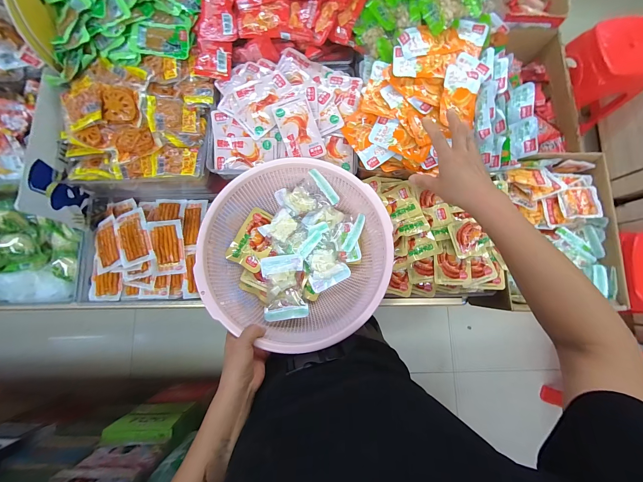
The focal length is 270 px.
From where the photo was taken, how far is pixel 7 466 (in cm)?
84.1

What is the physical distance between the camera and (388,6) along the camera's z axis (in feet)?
1.722

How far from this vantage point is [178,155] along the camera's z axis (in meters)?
0.540

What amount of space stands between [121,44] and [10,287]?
589mm

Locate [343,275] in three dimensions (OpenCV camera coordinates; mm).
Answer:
(41, 64, 504)

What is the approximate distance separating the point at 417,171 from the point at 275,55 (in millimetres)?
386

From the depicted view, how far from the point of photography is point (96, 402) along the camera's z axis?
122.5 centimetres

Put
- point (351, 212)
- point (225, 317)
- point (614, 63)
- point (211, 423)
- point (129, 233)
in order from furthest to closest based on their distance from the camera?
point (614, 63) → point (129, 233) → point (351, 212) → point (225, 317) → point (211, 423)

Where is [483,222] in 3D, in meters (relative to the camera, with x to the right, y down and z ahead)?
(0.222, -0.026, 0.371)

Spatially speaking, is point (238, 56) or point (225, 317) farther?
point (238, 56)

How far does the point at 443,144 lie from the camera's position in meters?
0.404

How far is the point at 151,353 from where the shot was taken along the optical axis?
1485 millimetres

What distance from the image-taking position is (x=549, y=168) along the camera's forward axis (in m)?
0.638

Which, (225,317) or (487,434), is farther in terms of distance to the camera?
(487,434)

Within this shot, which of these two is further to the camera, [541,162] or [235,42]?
[541,162]

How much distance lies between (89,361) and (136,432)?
1.767ft

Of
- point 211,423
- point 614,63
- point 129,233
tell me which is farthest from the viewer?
point 614,63

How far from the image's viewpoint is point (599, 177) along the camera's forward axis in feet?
2.018

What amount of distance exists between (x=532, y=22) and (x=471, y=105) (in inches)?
19.32

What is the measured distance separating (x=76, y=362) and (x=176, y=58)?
1.381 meters

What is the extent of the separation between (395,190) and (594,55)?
1.360 metres

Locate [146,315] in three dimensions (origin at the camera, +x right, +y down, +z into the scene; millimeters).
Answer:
(-941, 398, 1449)

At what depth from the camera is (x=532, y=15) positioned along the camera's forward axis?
2.335 feet
